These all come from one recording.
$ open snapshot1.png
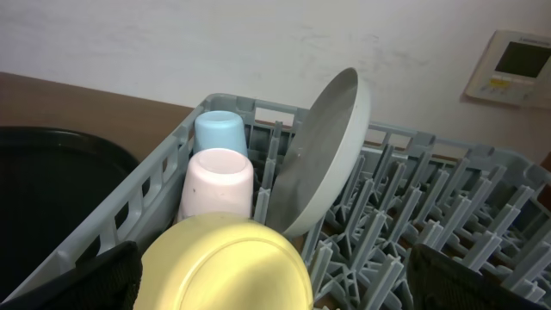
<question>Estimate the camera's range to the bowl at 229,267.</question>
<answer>Approximately 15.9 cm.</answer>
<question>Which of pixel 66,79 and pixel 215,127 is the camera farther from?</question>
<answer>Pixel 66,79.</answer>
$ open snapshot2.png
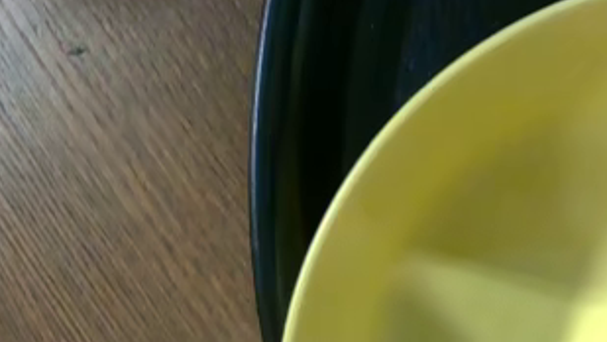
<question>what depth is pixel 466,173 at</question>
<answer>Approximately 10.9 cm.</answer>
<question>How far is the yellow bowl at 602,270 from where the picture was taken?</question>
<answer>Approximately 11.7 cm.</answer>
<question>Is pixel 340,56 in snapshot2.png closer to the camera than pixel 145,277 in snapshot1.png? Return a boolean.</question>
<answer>True</answer>
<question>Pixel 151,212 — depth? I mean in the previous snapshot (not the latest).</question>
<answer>Approximately 26.5 cm.</answer>
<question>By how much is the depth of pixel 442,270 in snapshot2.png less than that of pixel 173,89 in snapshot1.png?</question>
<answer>49.9 cm.</answer>
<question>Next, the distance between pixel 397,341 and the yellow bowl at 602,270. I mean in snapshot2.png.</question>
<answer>Approximately 4.0 cm.</answer>
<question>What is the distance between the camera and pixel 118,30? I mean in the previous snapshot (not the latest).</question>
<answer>Approximately 56.7 cm.</answer>
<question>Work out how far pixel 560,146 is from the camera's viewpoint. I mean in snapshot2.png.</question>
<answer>Approximately 11.1 cm.</answer>
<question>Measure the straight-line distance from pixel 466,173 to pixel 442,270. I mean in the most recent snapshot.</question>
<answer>Approximately 1.9 cm.</answer>
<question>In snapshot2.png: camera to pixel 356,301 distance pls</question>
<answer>Approximately 10.4 cm.</answer>
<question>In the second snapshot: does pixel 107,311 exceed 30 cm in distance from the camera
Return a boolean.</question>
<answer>False</answer>
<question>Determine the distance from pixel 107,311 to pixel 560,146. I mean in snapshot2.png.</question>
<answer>Approximately 10.5 cm.</answer>
